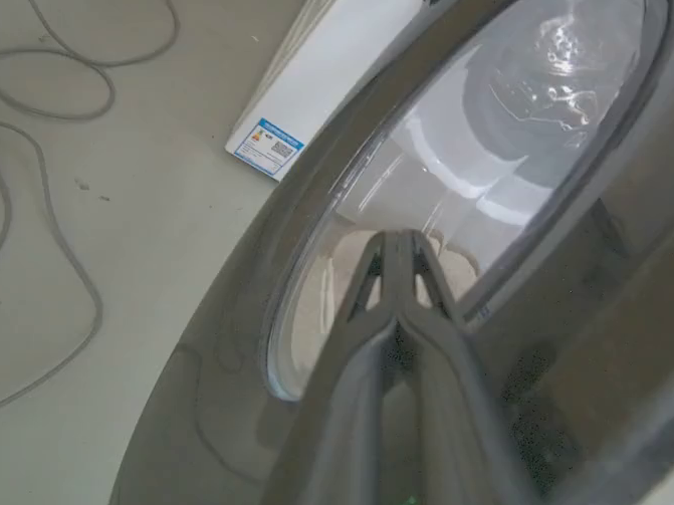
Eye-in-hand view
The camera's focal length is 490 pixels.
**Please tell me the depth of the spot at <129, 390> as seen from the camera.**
About 61.9 centimeters.

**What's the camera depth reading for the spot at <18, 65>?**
Looks like 66.1 centimeters.

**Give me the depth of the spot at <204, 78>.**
I'd say 79.0 centimeters.

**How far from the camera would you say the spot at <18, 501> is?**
It's roughly 53.8 centimeters from the lens.

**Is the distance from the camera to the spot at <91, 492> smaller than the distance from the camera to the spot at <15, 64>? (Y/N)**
Y

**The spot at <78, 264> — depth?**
Approximately 63.0 centimeters.

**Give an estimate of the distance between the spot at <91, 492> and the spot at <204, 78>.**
About 57.3 centimeters.

